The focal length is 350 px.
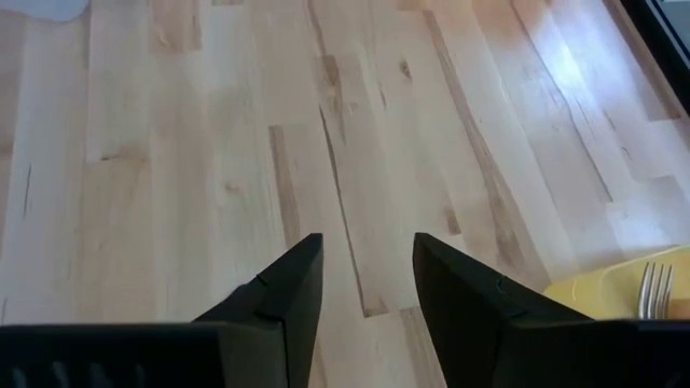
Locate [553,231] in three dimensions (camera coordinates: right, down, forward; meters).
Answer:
(0.168, 0.031, 0.280)

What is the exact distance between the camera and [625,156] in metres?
0.316

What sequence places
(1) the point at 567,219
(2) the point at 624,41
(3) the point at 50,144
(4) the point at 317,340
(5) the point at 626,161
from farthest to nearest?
(2) the point at 624,41 > (5) the point at 626,161 > (1) the point at 567,219 > (3) the point at 50,144 > (4) the point at 317,340

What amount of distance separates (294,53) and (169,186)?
0.154m

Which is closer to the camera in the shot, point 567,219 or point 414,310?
point 414,310

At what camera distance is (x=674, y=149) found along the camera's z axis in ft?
1.069

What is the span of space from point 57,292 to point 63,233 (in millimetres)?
38

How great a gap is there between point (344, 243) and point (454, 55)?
21.0 cm

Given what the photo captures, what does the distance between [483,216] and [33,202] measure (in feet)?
1.056

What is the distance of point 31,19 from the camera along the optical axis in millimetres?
282

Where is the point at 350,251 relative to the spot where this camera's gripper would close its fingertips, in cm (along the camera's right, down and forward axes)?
(-0.6, 2.4, 14.3)

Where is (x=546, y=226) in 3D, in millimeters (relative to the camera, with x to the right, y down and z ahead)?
(162, 27, 280)

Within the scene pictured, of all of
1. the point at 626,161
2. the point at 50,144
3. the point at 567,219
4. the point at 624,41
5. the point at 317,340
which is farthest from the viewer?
the point at 624,41

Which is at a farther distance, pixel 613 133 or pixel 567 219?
pixel 613 133

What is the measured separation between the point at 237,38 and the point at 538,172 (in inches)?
11.14

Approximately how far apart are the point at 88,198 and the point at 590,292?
37.0 centimetres

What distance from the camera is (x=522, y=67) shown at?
33.6 centimetres

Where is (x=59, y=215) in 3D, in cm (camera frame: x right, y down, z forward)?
(-19.2, 1.5, 23.4)

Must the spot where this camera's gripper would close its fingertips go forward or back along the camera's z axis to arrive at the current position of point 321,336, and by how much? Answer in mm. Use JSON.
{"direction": "forward", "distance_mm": 121}

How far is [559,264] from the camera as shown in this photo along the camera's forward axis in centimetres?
27.0

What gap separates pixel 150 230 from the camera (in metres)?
0.239

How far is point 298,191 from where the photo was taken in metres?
0.263

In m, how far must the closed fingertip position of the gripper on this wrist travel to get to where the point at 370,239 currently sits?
0.149

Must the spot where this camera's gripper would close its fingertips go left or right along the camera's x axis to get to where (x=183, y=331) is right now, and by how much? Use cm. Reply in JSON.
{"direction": "left", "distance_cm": 2.7}

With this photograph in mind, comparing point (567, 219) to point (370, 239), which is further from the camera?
point (567, 219)

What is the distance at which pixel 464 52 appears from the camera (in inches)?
13.10

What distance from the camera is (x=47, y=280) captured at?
0.220 m
